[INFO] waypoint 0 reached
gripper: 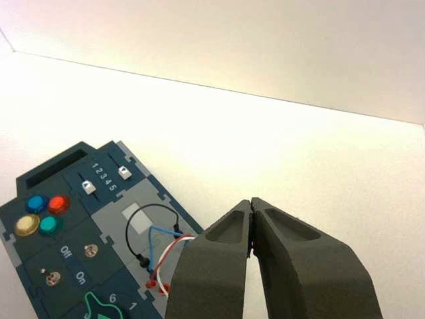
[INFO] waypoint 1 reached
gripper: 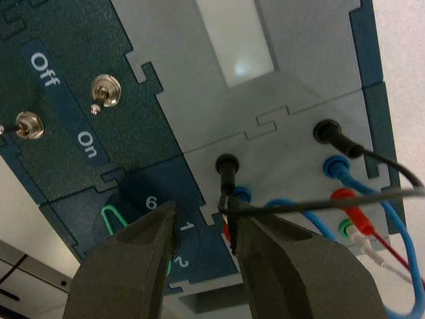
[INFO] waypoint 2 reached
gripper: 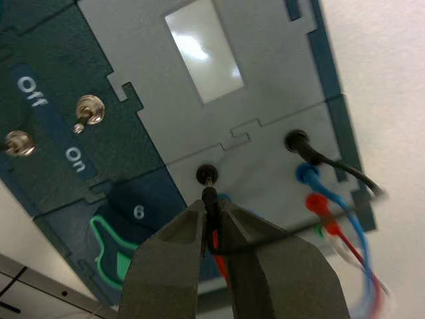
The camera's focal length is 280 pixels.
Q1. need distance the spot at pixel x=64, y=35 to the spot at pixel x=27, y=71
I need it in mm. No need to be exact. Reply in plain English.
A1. I get 31mm.

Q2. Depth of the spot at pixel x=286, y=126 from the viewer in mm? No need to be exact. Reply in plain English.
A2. Somewhere near 164mm.

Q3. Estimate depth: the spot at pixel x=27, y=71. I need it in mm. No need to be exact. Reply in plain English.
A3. The camera is 150mm from the spot at pixel x=27, y=71.

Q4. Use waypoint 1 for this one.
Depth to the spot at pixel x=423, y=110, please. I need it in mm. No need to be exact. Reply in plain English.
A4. Maybe 240mm.

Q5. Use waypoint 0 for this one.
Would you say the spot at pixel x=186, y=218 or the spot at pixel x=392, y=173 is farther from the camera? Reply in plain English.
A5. The spot at pixel x=392, y=173 lies farther out.

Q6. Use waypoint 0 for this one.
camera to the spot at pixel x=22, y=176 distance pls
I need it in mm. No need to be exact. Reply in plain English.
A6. It's about 482mm away.

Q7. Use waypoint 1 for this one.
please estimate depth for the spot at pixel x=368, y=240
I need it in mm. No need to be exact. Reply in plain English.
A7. About 180mm from the camera.

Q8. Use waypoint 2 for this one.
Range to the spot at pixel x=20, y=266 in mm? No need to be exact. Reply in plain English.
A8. 460mm, roughly.

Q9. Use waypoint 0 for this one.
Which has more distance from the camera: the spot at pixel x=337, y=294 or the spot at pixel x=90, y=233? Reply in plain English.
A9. My answer is the spot at pixel x=90, y=233.

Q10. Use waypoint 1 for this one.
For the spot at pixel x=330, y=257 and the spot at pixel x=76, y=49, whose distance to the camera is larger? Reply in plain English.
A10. The farther one is the spot at pixel x=76, y=49.

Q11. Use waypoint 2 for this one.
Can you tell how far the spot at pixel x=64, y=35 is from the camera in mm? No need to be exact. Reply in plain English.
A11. It's about 142mm away.

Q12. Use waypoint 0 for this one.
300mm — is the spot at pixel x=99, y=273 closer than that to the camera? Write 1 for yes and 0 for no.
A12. 0

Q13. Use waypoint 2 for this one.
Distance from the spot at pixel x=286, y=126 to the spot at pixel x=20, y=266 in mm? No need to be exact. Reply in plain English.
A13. That's roughly 514mm.

